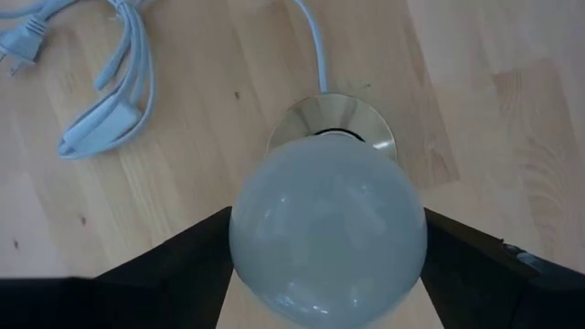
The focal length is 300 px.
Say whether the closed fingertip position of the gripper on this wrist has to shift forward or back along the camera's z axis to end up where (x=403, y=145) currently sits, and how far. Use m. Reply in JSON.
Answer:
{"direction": "forward", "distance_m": 0.119}

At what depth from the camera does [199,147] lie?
0.243 m

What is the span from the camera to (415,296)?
0.237m

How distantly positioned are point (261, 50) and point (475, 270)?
0.211 metres

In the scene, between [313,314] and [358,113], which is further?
[358,113]

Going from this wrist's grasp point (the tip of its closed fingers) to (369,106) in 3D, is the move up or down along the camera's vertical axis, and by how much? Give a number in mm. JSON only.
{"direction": "up", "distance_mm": 65}

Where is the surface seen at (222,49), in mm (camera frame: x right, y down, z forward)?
(-57, -93, 235)

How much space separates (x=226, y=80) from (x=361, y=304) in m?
0.205

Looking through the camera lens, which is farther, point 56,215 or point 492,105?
point 56,215

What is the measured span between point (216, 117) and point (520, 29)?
238 millimetres

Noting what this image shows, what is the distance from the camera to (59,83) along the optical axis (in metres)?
0.250

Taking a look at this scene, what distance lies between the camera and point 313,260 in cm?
7.7

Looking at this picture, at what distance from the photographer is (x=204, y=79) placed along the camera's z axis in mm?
238

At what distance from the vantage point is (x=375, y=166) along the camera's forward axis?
0.281 ft

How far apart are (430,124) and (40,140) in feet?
1.072

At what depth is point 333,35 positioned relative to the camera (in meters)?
0.226

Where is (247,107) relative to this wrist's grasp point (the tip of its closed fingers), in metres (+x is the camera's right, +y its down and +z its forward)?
(-0.048, -0.067, 0.127)

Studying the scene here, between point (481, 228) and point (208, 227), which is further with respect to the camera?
point (481, 228)

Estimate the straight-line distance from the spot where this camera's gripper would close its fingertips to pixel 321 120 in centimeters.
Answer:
12.5

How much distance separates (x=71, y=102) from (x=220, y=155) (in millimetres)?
138

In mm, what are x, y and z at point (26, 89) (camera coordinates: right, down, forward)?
(-232, -67, 253)

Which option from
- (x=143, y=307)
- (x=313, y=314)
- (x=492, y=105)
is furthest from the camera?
(x=492, y=105)

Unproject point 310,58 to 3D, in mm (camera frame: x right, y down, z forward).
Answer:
(12, -85, 229)

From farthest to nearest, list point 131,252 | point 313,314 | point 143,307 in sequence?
point 131,252, point 313,314, point 143,307

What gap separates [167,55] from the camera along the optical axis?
239 mm

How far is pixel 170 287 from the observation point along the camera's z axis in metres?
0.060

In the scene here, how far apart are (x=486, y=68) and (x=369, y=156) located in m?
0.191
